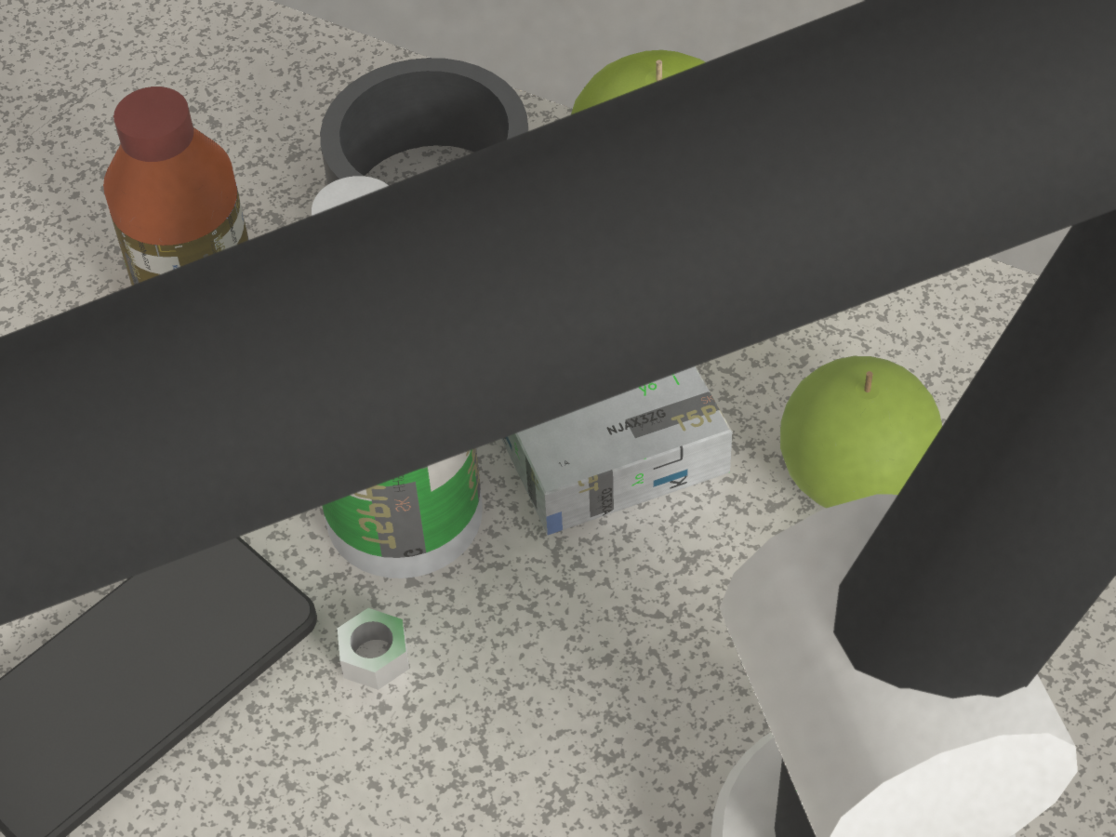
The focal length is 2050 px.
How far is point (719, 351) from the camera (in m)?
0.449
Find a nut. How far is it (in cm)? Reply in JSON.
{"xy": [367, 631], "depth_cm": 80.8}
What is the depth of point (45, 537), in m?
0.446
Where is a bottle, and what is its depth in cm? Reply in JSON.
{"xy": [168, 187], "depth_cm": 83.3}
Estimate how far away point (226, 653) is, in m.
0.802
